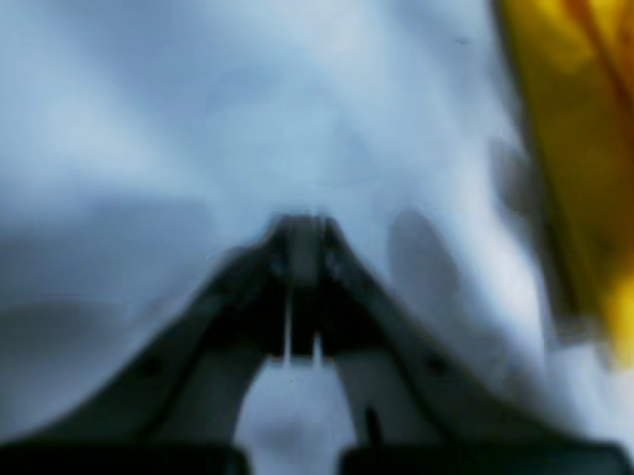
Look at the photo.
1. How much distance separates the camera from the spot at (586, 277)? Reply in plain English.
Seen from the camera, the spot at (586, 277) lies at a depth of 18cm.
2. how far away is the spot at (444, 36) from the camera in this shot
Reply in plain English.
Relative to the camera, the spot at (444, 36) sits at a depth of 17cm.
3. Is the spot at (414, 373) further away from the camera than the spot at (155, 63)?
No.
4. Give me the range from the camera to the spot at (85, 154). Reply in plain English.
From the lens, the spot at (85, 154) is about 14cm away.
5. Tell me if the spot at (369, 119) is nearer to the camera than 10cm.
No.
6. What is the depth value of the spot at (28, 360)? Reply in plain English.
The spot at (28, 360) sits 13cm from the camera.
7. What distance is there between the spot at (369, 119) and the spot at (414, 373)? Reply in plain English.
The distance of the spot at (369, 119) from the spot at (414, 373) is about 12cm.
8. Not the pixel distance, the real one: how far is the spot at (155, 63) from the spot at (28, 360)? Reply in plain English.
Going straight from the spot at (155, 63) to the spot at (28, 360) covers 13cm.
